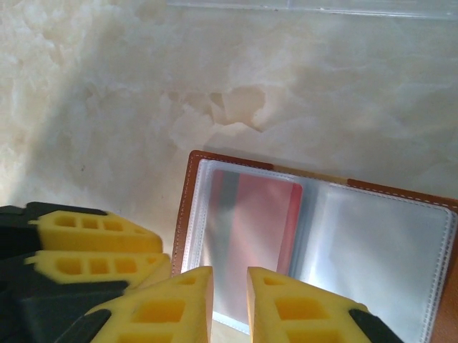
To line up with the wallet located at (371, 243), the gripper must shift right.
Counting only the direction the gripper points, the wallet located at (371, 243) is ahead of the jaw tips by 5 cm.
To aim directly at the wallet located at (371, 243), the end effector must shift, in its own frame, down.
